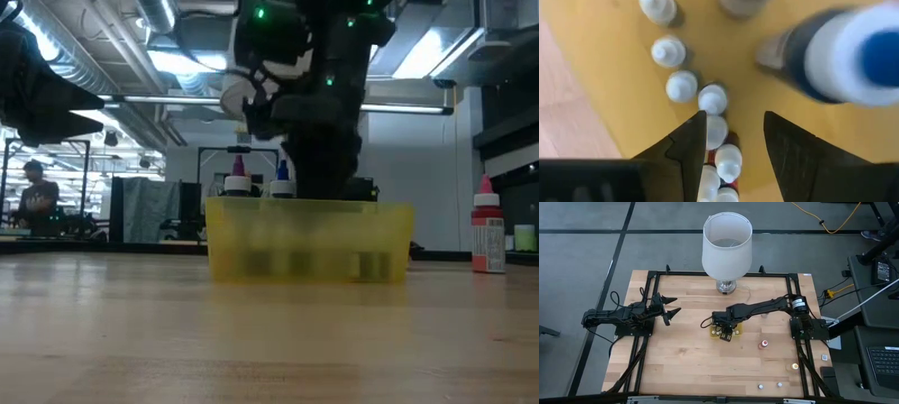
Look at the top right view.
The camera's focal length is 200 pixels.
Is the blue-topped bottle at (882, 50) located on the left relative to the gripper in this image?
No.
